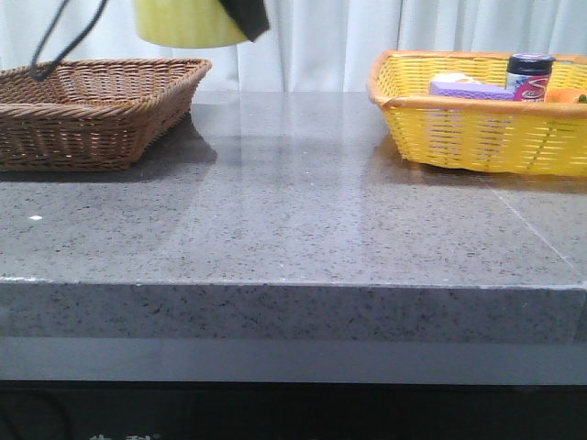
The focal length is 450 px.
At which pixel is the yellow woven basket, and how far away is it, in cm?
(508, 137), 35.3 cm
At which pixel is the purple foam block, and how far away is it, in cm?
(448, 90), 38.7 cm
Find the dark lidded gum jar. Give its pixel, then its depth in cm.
(527, 76), 52.3 cm
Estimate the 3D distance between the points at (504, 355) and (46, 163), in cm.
39.8
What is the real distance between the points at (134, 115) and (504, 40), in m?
0.706
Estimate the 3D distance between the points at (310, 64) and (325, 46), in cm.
4.2
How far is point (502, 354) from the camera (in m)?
0.291
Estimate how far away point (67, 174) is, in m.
0.411
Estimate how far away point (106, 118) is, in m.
0.360
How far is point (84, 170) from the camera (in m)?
0.409
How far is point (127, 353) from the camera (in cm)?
29.5
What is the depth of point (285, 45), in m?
0.838
